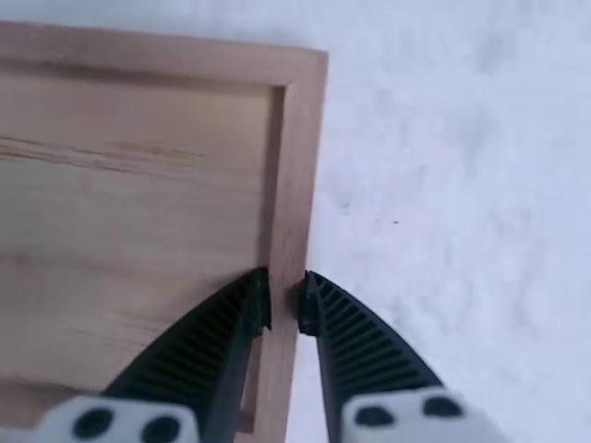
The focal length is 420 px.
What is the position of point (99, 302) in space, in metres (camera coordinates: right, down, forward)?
(-0.065, 0.025, 0.131)

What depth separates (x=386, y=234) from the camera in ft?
0.397

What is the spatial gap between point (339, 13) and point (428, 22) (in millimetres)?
23

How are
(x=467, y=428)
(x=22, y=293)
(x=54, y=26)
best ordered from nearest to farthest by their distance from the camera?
(x=467, y=428)
(x=54, y=26)
(x=22, y=293)

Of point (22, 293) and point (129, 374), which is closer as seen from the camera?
point (129, 374)

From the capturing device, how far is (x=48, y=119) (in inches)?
4.61

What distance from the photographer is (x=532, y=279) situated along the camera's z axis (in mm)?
124

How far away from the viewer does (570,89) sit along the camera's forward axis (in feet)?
0.360

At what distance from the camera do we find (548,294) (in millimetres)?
125

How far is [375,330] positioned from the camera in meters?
0.098

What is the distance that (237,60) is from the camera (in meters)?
0.106

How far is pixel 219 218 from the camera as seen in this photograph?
0.399 feet

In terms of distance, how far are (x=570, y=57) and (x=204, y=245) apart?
0.366 feet

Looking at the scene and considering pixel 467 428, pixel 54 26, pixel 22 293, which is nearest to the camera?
pixel 467 428

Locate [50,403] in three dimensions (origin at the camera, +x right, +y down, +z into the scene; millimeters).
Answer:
(-87, 62, 141)

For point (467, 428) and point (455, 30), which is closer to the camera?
point (467, 428)

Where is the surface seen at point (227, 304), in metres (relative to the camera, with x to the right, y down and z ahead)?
(-0.020, 0.021, 0.107)

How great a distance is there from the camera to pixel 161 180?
0.120m

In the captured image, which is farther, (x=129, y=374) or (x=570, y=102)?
(x=570, y=102)

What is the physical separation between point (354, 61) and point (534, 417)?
0.127 meters

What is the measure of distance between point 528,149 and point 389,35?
0.160 feet

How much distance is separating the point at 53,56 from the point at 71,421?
3.54 inches

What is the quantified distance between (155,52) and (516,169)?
0.101 metres
